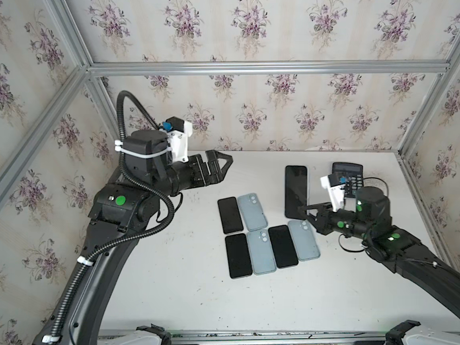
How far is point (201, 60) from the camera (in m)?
1.02
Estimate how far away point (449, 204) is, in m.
1.04
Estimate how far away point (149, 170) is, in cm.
47.8
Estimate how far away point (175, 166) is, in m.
0.56
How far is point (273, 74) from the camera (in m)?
1.06
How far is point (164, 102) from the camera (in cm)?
112.7
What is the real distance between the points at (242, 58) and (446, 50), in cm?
68.1
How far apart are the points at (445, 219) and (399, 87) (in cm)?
51.1
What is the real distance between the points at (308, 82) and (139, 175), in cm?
79.9
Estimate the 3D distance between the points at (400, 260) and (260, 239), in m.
0.49
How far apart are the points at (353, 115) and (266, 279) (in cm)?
73.1
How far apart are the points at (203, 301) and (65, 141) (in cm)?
63.7
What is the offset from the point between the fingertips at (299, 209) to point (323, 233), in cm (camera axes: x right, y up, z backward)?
4.5, -4.8, 9.1
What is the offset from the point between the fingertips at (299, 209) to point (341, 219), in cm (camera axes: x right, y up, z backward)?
8.7, -1.5, 9.4
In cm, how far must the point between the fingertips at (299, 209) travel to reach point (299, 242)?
21.8
